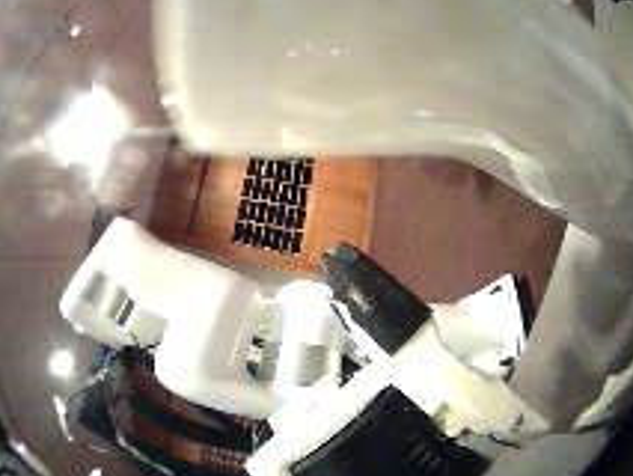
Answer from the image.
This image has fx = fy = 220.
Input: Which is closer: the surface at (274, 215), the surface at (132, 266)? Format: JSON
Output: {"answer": "surface at (132, 266)"}
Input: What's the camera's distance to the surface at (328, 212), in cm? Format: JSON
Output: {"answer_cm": 310.0}
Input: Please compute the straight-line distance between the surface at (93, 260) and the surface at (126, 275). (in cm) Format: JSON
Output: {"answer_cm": 9.2}
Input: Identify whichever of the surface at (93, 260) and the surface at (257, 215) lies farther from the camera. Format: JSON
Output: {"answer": "surface at (257, 215)"}
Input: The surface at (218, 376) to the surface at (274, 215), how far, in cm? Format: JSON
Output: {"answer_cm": 286.2}
